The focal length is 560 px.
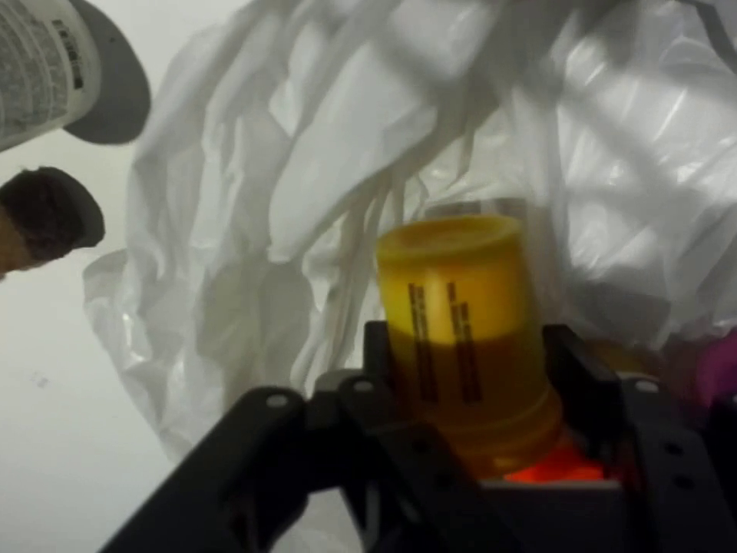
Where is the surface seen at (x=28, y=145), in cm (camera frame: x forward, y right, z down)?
(21.2, -12.8, -4.9)

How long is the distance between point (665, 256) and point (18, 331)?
11.10 inches

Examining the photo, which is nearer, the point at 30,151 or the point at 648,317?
the point at 648,317

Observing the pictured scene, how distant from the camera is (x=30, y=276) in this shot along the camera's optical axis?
0.251m

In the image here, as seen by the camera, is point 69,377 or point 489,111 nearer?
point 489,111

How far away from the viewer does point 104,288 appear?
217mm

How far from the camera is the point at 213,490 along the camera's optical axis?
91mm

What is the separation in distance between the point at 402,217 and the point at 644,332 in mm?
84

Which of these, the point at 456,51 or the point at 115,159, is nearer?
the point at 456,51

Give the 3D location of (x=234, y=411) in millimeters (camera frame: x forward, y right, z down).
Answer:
(114, -27, 27)

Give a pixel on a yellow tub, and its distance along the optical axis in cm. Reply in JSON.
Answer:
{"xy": [460, 316], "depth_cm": 13.3}

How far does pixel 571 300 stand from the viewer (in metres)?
0.177

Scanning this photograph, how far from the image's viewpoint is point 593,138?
153mm

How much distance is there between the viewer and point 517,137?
157 millimetres

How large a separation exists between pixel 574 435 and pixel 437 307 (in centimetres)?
5.0

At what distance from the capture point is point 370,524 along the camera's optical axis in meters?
0.107

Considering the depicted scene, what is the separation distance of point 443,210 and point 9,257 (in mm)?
157

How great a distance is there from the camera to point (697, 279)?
0.165 m
